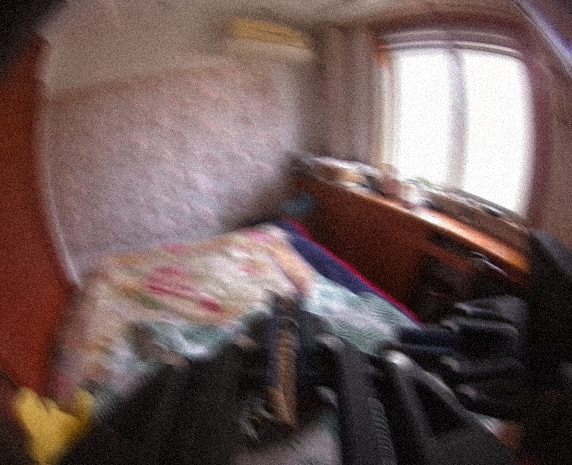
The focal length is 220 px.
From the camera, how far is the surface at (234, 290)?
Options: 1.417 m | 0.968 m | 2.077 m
0.968 m
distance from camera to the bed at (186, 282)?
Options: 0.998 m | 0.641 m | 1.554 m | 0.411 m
0.998 m
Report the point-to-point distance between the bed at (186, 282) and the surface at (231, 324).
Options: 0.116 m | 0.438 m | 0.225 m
0.438 m
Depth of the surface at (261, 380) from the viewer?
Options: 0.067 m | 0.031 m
0.067 m
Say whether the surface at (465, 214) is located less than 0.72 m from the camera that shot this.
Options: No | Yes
No
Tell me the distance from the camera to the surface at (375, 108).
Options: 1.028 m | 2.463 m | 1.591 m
1.591 m
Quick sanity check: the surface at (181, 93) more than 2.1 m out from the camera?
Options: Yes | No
No
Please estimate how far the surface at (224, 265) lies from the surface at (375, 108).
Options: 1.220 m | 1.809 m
1.809 m
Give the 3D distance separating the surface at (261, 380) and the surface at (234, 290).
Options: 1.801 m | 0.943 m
0.943 m
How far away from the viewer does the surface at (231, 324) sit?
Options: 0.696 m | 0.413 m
0.696 m
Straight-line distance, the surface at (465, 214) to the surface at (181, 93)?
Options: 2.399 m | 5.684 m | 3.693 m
2.399 m
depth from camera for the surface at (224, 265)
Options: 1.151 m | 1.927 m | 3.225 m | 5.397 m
1.151 m
